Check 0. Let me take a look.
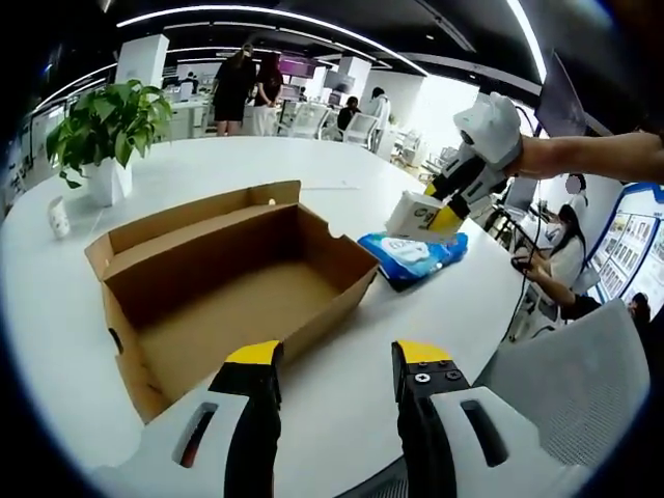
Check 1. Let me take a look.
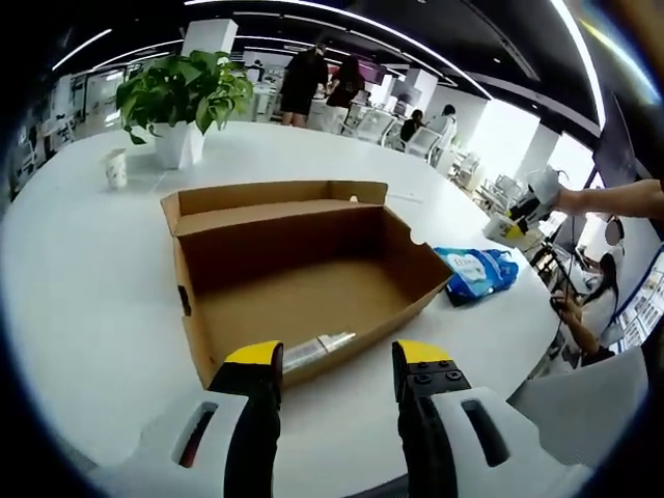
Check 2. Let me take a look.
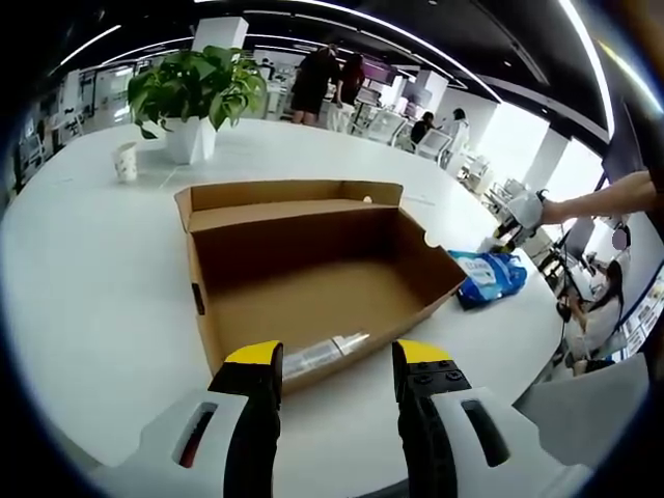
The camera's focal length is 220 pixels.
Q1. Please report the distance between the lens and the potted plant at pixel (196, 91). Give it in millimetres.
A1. The potted plant at pixel (196, 91) sits about 285 mm away.

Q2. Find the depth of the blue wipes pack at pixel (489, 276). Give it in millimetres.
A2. About 364 mm from the camera.

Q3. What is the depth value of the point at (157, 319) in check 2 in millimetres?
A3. About 175 mm from the camera.

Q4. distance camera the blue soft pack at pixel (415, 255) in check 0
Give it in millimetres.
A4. It's 384 mm away.

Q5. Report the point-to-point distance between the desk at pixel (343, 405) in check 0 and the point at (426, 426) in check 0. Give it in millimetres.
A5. 189 mm

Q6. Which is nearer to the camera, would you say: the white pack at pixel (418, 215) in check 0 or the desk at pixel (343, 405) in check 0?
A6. Pretty sure it's the desk.

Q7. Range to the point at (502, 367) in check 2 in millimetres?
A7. Roughly 251 mm.

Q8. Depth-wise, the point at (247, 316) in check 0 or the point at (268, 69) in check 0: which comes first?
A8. That would be the point at (247, 316) in check 0.

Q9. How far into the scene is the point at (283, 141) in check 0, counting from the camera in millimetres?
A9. The camera is 917 mm from the point at (283, 141) in check 0.

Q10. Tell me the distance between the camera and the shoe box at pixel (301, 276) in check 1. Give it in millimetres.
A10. Its depth is about 295 mm.

